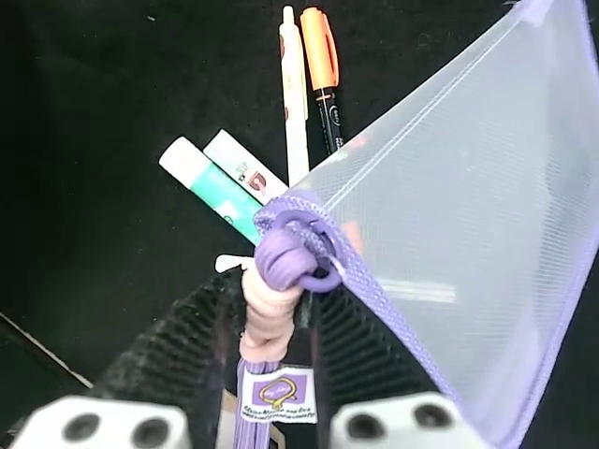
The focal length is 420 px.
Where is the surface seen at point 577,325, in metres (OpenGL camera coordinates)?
(0.178, -0.066, -0.267)

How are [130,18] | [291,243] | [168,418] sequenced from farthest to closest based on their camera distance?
1. [130,18]
2. [291,243]
3. [168,418]

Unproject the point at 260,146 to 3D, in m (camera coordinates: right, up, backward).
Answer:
(-0.019, 0.042, -0.242)

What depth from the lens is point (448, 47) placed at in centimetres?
23.9

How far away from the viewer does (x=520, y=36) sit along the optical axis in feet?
0.744

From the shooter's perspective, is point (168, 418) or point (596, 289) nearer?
point (168, 418)

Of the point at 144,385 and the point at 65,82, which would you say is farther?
the point at 65,82

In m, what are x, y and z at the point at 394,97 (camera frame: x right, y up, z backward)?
(0.057, 0.069, -0.242)

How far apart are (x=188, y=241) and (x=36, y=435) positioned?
0.181 meters

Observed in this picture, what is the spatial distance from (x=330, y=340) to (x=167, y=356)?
0.121ft

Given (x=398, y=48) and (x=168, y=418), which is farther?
(x=398, y=48)

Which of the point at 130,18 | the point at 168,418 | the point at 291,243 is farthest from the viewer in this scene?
the point at 130,18

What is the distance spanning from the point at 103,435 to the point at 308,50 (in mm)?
212

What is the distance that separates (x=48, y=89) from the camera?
0.232 m

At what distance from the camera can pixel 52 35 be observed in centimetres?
22.8

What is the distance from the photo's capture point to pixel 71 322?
0.252 m

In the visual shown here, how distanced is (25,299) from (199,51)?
0.571ft

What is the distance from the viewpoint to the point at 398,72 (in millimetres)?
240

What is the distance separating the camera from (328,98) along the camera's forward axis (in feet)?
0.780

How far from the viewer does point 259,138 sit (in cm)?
24.1

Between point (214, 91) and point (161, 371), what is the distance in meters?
0.181

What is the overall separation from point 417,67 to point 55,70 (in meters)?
0.199

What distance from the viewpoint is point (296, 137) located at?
9.21 inches
